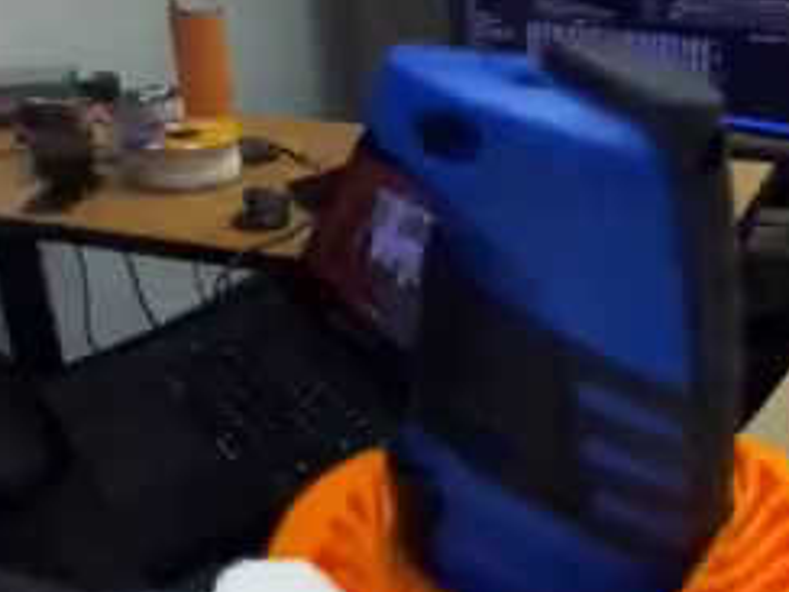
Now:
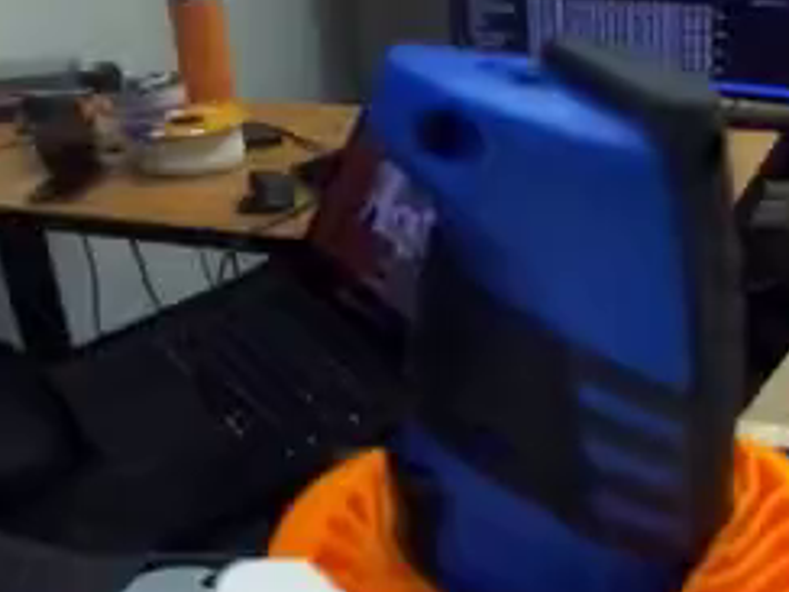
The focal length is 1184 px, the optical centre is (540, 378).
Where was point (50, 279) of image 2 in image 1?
[42, 291]
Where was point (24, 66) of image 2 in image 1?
[21, 73]
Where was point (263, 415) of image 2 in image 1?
[254, 439]
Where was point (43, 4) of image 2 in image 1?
[43, 12]
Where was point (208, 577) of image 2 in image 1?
out of view
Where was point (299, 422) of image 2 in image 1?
[289, 446]
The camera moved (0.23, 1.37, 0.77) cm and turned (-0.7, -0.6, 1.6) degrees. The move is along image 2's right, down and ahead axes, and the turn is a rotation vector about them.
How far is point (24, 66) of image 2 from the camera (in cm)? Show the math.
Match in image 1: (21, 73)
Lens distortion: small
Corrected for the turn = (21, 73) rotated by (0.7, 0.6, -1.6) degrees = (26, 73)
Shift in y = 73 - 66 = 7 px, too small to triangulate
Depth by eye: about 251.5 cm
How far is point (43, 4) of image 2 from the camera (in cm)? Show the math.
Match in image 1: (43, 12)
Lens distortion: small
Corrected for the turn = (43, 12) rotated by (0.7, 0.6, -1.6) degrees = (45, 12)
Shift in y = 12 - 4 = 8 px, too small to triangulate
Depth by eye: about 262.9 cm
